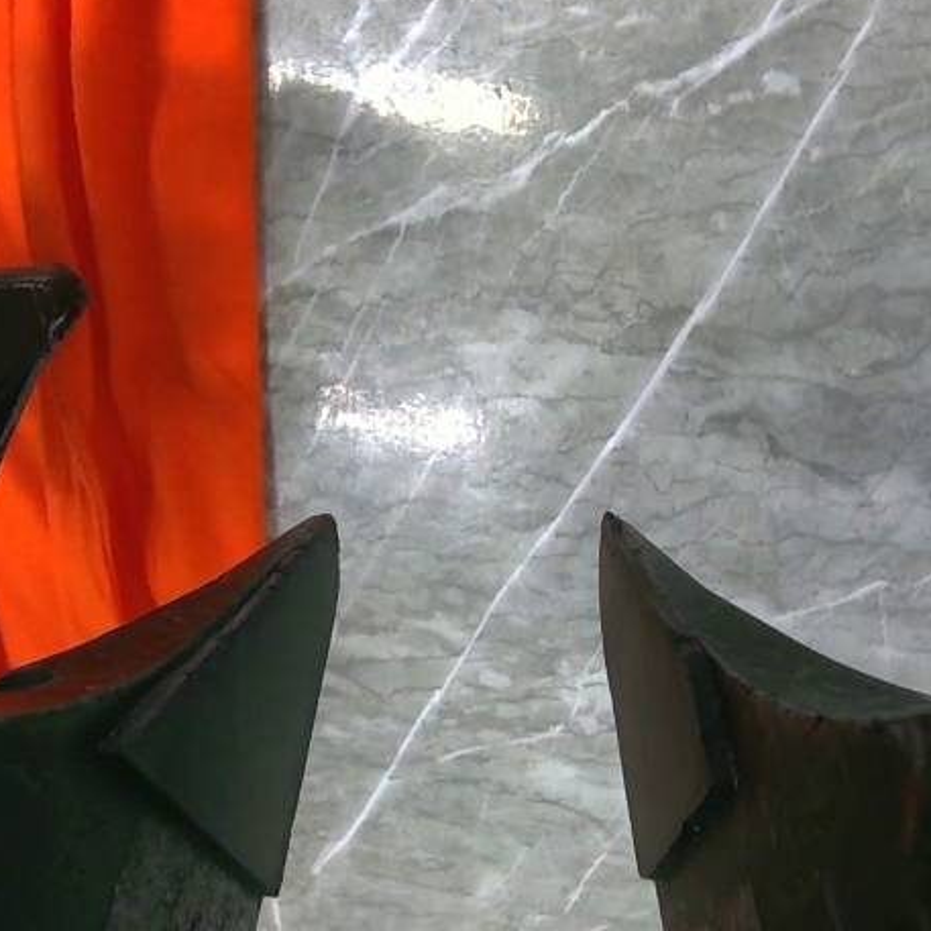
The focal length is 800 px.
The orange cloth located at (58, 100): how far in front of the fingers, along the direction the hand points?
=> About 12.1 centimeters, forward only.
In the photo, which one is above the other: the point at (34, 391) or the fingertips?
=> In the photo, the point at (34, 391) is above the fingertips.
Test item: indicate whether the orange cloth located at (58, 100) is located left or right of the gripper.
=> The answer is left.
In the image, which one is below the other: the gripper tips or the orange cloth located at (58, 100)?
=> The gripper tips appear below the orange cloth located at (58, 100) in the image.
